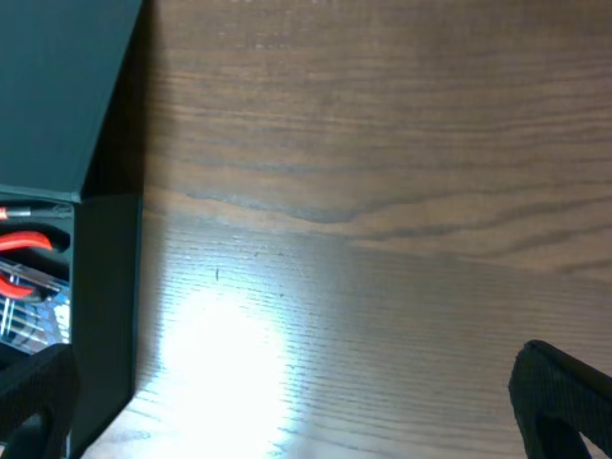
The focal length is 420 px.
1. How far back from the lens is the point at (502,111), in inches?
11.1 inches.
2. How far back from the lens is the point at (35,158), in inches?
9.7 inches.
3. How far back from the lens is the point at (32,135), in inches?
9.9 inches.
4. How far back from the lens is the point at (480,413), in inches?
12.4 inches.
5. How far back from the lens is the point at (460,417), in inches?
12.6 inches.
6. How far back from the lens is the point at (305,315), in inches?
12.6 inches.
